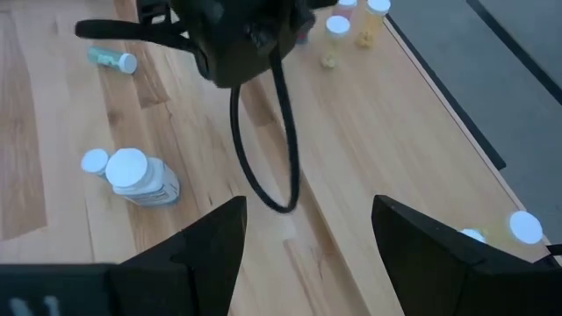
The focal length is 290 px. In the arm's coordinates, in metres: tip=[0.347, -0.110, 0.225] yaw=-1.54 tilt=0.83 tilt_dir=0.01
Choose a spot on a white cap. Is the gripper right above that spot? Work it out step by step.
White cap: at (525, 227)
Where the gripper would land: (291, 270)
Error right in the image: about 0.196 m
Error up in the image: about 0.025 m
Image right, in the arm's axes = (cos(yaw), sin(yaw)) = (cos(-1.54), sin(-1.54)) = (0.031, -1.000)
Image up, in the arm's axes = (-sin(yaw), cos(yaw)) = (1.000, 0.031)
Move = error right * image right + error up * image up = 0.196 * (0.031, -1.000) + 0.025 * (1.000, 0.031) = (0.031, -0.195) m
Target = tip + move = (0.347, -0.110) + (0.031, -0.195) = (0.378, -0.305) m
Distance to move = sqrt(0.031^2 + (-0.195)^2) = 0.197 m
Lined up (within 0.02 m)? 0.197 >= 0.02, so no
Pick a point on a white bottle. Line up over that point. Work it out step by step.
White bottle: at (141, 178)
Where the gripper would land: (291, 270)
Error right in the image: about -0.142 m
Error up in the image: about 0.070 m
Image right, in the arm's axes = (cos(yaw), sin(yaw)) = (cos(-1.54), sin(-1.54)) = (0.031, -1.000)
Image up, in the arm's axes = (-sin(yaw), cos(yaw)) = (1.000, 0.031)
Move = error right * image right + error up * image up = -0.142 * (0.031, -1.000) + 0.070 * (1.000, 0.031) = (0.066, 0.144) m
Target = tip + move = (0.347, -0.110) + (0.066, 0.144) = (0.413, 0.034) m
Distance to move = sqrt(0.066^2 + 0.144^2) = 0.158 m
Lined up to begin with (within 0.02 m)? 0.158 >= 0.02, so no
